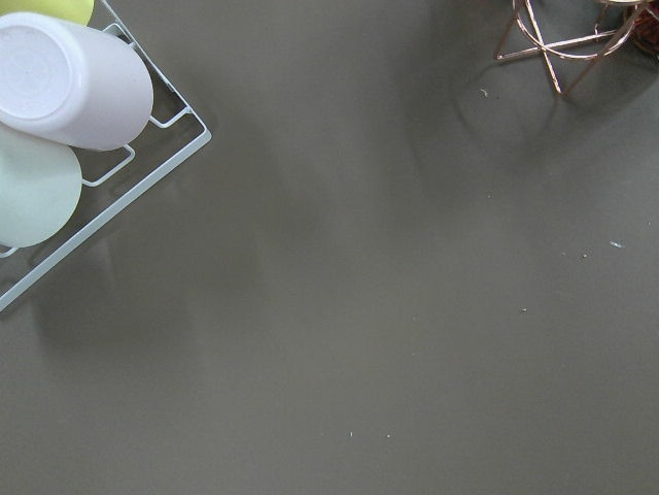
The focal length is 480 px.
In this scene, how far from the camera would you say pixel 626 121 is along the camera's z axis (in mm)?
377

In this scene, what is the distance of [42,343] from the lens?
371 millimetres

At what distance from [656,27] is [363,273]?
28.5 cm

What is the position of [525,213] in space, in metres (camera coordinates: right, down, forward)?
(0.151, -0.028, 0.369)

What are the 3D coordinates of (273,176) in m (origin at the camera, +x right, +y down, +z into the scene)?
(-0.045, -0.059, 0.384)

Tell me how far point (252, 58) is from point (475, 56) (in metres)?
0.18

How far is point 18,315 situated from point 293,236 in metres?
0.23

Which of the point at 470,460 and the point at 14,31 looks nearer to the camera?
the point at 14,31

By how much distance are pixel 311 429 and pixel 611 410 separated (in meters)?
0.21

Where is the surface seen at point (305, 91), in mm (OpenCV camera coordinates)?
(-20, -131, 395)

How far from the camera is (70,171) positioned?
0.29 metres

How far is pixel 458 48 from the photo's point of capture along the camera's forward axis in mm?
394

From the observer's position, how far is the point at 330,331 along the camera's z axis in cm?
36.1

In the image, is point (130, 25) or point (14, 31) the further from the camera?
point (130, 25)

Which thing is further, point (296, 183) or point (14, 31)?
point (296, 183)

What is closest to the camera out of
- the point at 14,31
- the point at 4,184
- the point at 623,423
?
the point at 14,31

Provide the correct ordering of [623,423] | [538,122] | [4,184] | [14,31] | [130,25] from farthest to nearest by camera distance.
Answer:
[130,25] > [538,122] > [623,423] > [4,184] > [14,31]

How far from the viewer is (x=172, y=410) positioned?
0.36m

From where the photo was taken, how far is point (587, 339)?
35.1cm

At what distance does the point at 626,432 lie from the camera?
339 mm

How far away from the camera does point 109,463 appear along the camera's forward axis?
353 mm

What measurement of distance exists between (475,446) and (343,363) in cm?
11.0

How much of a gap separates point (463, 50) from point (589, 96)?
10.7 centimetres
